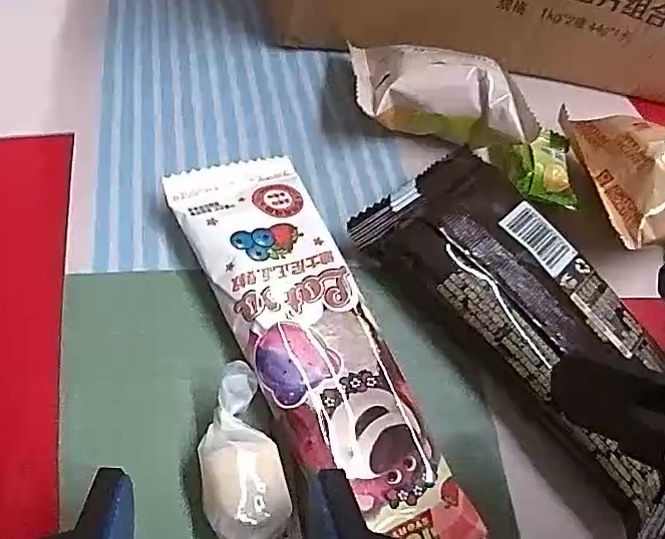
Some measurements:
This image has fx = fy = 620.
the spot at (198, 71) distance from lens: 21.2 centimetres
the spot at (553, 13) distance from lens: 22.9 centimetres
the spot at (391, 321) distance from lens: 17.0 centimetres
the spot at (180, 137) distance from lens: 19.1 centimetres
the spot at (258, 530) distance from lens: 11.9 centimetres
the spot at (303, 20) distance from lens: 21.7 centimetres
